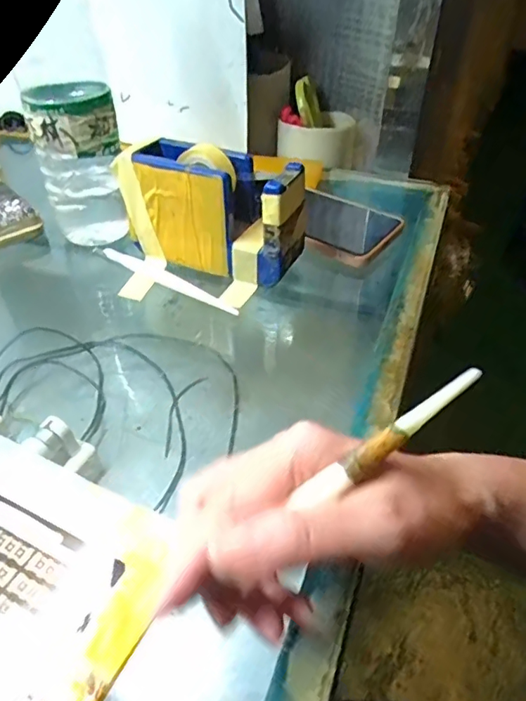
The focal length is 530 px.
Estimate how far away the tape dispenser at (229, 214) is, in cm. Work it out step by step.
Endpoints: (113, 170), (321, 170)
Physical size ≈ 15.4 cm
Apparent size = 321 - 113 = 208 px
Depth = focal length × physical size / apparent size = 530 × 15.4 / 208 = 39.2 cm
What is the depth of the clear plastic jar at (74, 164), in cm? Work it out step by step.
Endpoints: (63, 82), (96, 247)
Physical size ≈ 13.1 cm
Apparent size = √((96 - 63)² + (247 - 82)²) = 168 px
Depth = focal length × physical size / apparent size = 530 × 13.1 / 168 = 41.3 cm
